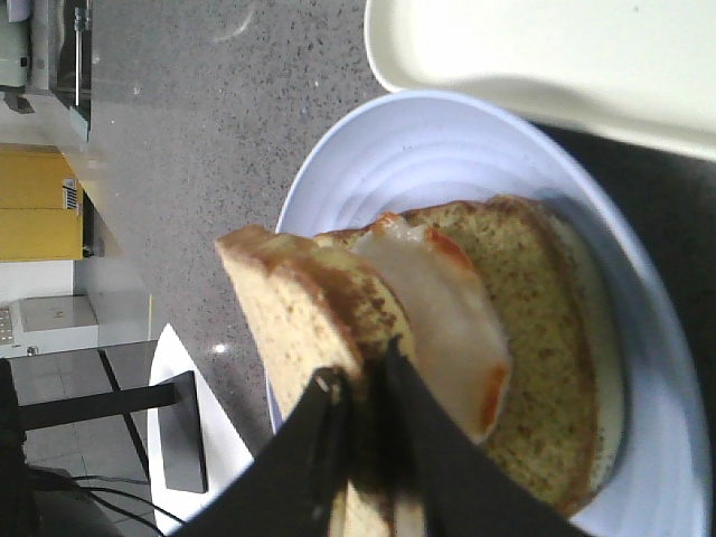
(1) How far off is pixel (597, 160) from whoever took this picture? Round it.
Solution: 17 cm.
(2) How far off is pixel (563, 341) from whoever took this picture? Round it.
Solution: 16 cm.
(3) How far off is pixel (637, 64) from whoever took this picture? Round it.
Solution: 15 cm.
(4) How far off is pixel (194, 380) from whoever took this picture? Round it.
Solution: 89 cm.
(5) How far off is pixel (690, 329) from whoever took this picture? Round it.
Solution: 15 cm.
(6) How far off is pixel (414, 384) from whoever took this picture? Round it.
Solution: 10 cm.
